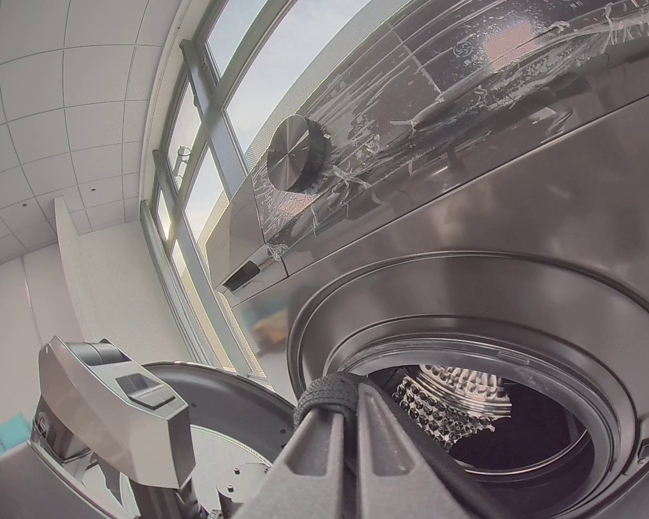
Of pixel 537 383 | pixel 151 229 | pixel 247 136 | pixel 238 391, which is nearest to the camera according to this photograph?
pixel 537 383

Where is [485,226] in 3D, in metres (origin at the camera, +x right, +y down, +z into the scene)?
(0.086, -0.018, 0.107)

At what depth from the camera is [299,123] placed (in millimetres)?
161

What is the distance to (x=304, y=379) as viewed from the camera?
29.6 cm

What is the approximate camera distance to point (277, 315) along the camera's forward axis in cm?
27.6

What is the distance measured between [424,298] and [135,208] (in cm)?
443.6

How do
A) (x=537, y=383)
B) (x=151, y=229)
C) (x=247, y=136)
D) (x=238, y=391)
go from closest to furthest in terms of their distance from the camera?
(x=537, y=383) → (x=238, y=391) → (x=247, y=136) → (x=151, y=229)

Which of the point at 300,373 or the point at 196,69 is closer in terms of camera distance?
the point at 300,373

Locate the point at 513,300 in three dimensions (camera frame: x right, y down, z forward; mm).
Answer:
(111, 24, 110)

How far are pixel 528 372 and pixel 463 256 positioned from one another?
0.094 metres

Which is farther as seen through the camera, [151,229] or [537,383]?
[151,229]

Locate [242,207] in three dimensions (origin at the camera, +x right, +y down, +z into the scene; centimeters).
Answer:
(-9.6, -6.0, 26.2)

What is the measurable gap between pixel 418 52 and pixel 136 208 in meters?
4.442

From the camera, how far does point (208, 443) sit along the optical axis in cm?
26.2

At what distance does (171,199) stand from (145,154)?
73.6 centimetres

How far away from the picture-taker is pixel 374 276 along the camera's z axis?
170 mm

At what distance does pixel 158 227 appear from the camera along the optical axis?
339.2 centimetres

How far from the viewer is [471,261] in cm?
11.9

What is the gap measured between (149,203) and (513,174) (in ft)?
14.744

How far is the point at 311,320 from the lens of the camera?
9.45 inches

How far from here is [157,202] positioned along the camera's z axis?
308.9 cm

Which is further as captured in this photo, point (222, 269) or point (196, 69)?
point (196, 69)

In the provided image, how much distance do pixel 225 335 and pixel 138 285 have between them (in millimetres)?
2103
